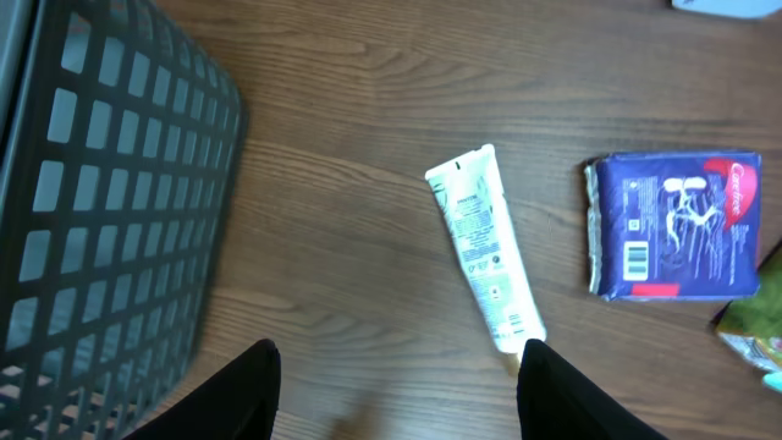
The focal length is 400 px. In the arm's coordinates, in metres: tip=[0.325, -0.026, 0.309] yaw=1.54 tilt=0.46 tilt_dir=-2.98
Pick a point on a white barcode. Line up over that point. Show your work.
White barcode: pixel (637, 248)
Where the gripper would land: (420, 251)
Gap right in the picture ≈ 0.186 m
Gap up in the picture ≈ 0.011 m
Picture right, in the arm's axes = (cos(yaw), sin(yaw)) = (cos(1.54), sin(1.54)) = (0.031, 1.000)
Picture up, in the arm's axes = (-sin(yaw), cos(yaw)) = (-1.000, 0.031)
Move = gap right × picture right + gap up × picture up = 0.186 × (0.031, 1.000) + 0.011 × (-1.000, 0.031) = (-0.005, 0.186) m
Goal = tip + move = (0.325, -0.026) + (-0.005, 0.186) = (0.320, 0.160) m
Length of the move = √((-0.005)² + 0.186²) = 0.186 m
Lined up already (within 0.02 m)? 0.186 ≥ 0.02, so no
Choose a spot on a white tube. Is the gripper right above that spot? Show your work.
White tube: pixel (466, 182)
Where the gripper would land: (420, 251)
Gap right in the picture ≈ 0.044 m
Gap up in the picture ≈ 0.069 m
Picture right, in the arm's axes = (cos(yaw), sin(yaw)) = (cos(1.54), sin(1.54)) = (0.031, 1.000)
Picture up, in the arm's axes = (-sin(yaw), cos(yaw)) = (-1.000, 0.031)
Move = gap right × picture right + gap up × picture up = 0.044 × (0.031, 1.000) + 0.069 × (-1.000, 0.031) = (-0.068, 0.046) m
Goal = tip + move = (0.325, -0.026) + (-0.068, 0.046) = (0.257, 0.020) m
Length of the move = √((-0.068)² + 0.046²) = 0.082 m
Lined up (within 0.02 m)? 0.082 ≥ 0.02, so no
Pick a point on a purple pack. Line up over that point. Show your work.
Purple pack: pixel (675, 201)
Where the gripper would land: (420, 251)
Gap right in the picture ≈ 0.213 m
Gap up in the picture ≈ 0.051 m
Picture right, in the arm's axes = (cos(yaw), sin(yaw)) = (cos(1.54), sin(1.54)) = (0.031, 1.000)
Picture up, in the arm's axes = (-sin(yaw), cos(yaw)) = (-1.000, 0.031)
Move = gap right × picture right + gap up × picture up = 0.213 × (0.031, 1.000) + 0.051 × (-1.000, 0.031) = (-0.044, 0.215) m
Goal = tip + move = (0.325, -0.026) + (-0.044, 0.215) = (0.281, 0.189) m
Length of the move = √((-0.044)² + 0.215²) = 0.219 m
Lined up already (within 0.02 m)? 0.219 ≥ 0.02, so no
